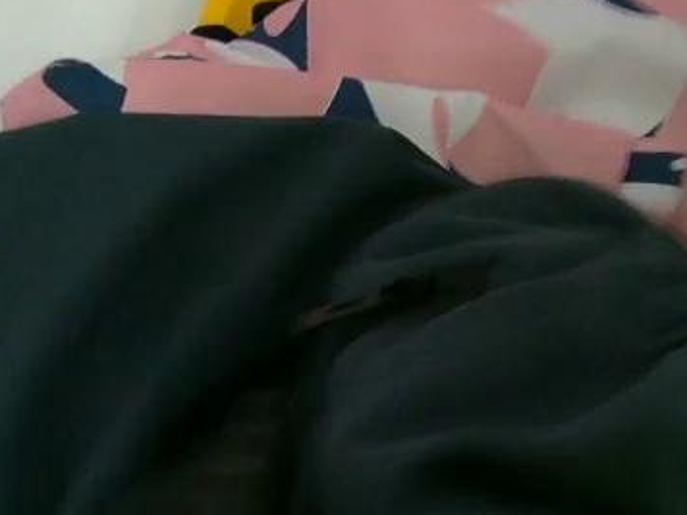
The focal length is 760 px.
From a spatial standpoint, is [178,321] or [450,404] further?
[178,321]

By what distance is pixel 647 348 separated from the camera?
0.126 meters

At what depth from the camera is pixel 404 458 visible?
0.096m

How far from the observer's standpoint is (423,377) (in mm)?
119

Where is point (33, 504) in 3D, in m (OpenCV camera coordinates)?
(-0.071, 0.057, 0.168)

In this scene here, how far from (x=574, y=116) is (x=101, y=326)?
169 mm

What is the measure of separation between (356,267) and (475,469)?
88 millimetres

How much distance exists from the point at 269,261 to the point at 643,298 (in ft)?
0.279

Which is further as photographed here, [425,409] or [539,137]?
[539,137]

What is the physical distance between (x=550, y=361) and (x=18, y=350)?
0.126 metres

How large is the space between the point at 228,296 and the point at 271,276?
0.011m

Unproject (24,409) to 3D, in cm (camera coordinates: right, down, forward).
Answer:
(-7.5, 3.6, 17.3)

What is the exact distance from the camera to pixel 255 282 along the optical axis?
0.176m

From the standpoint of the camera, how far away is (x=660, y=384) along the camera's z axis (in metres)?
0.118

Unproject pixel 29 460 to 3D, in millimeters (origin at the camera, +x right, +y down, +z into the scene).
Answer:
(-73, 47, 171)

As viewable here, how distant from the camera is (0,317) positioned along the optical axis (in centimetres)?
18.5

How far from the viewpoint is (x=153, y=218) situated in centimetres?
18.4

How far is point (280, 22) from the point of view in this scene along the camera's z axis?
0.274 metres

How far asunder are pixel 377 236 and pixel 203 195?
0.044 m

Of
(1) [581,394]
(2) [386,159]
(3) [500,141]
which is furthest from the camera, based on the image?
(3) [500,141]

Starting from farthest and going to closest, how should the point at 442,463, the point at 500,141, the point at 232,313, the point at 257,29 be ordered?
the point at 257,29
the point at 500,141
the point at 232,313
the point at 442,463

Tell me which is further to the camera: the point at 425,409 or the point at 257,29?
the point at 257,29

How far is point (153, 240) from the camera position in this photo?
18.2 cm
